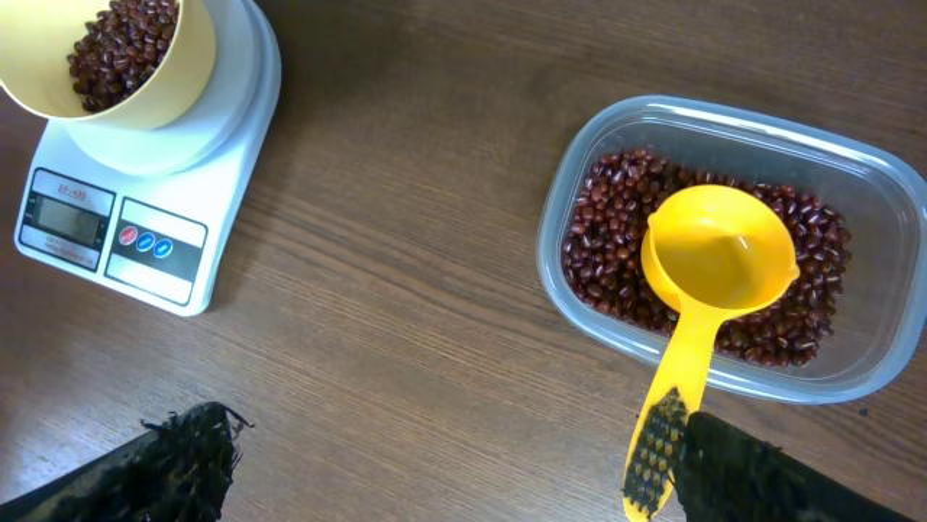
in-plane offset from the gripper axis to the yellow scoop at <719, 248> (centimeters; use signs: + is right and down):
(13.0, 2.2)
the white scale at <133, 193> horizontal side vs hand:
left
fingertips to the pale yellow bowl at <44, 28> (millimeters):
362
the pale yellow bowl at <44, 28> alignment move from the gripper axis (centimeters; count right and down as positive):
(-25.5, -8.2)
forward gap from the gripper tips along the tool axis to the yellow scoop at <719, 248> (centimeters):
14.7
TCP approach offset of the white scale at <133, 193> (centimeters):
22.6
